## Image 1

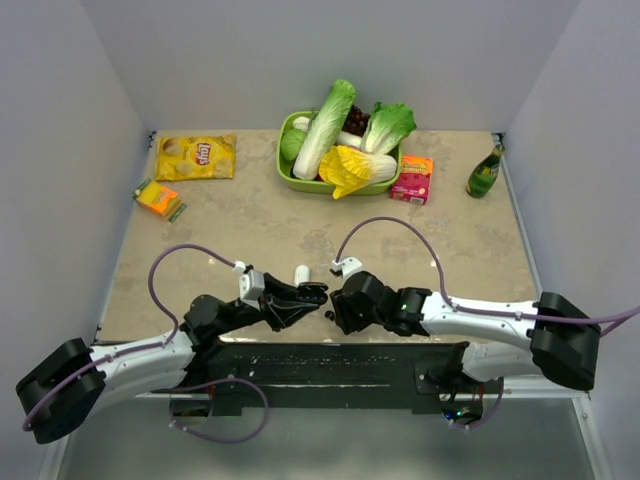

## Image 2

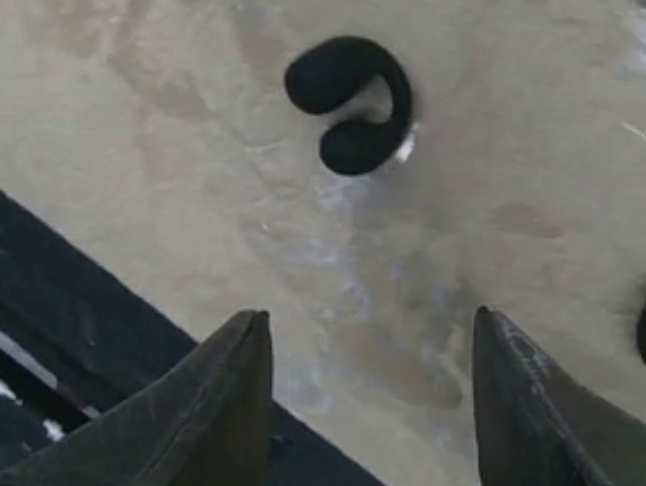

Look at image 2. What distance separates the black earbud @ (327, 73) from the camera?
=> about 6.7 inches
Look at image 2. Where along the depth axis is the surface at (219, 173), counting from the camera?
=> about 7.6 inches
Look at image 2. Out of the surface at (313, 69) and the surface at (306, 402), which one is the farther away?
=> the surface at (306, 402)
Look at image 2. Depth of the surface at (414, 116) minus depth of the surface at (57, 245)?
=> about -1.3 inches
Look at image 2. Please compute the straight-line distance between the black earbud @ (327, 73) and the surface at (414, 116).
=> about 0.8 inches
